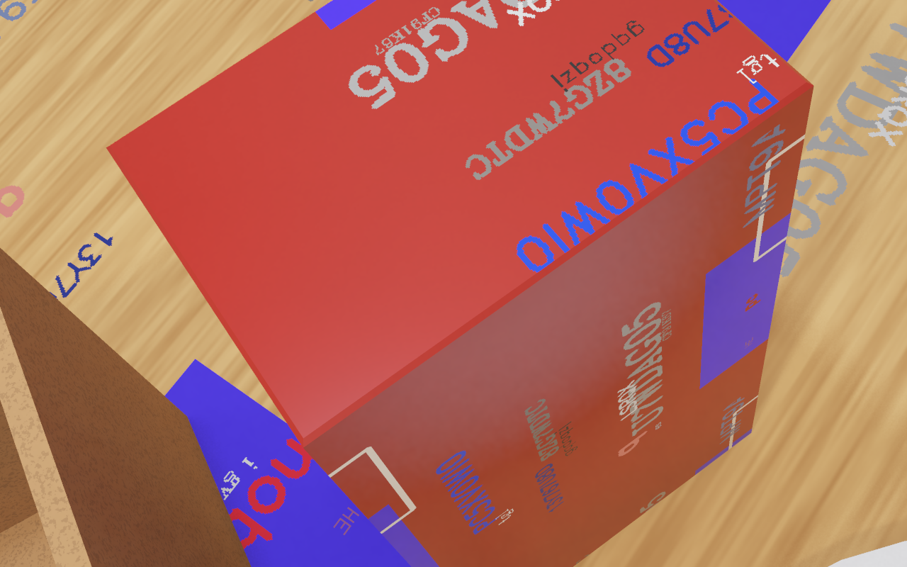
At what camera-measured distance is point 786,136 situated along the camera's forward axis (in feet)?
0.586

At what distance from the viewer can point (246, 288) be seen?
0.171 m

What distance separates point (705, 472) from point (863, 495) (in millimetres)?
40

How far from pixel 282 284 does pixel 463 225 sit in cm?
2.8

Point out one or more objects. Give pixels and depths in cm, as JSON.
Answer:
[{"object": "box", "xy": [492, 253], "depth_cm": 16.7}]

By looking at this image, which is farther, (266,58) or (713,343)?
(713,343)

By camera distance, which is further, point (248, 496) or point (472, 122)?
point (248, 496)

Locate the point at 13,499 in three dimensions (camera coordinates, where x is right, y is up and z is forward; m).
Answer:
(-0.123, -0.060, 0.322)

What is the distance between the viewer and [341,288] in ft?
0.553

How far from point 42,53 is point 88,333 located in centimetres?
17.7

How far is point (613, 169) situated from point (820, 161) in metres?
0.196

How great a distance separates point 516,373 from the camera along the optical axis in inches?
7.27

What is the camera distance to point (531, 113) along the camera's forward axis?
176mm

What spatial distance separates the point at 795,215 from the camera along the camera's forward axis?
0.338 meters

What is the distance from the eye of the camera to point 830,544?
29.6 centimetres

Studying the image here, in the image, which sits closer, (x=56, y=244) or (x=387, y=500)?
(x=387, y=500)

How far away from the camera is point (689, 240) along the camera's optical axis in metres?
0.187

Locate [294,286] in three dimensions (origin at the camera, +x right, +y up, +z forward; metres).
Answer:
(-0.024, 0.000, 0.170)
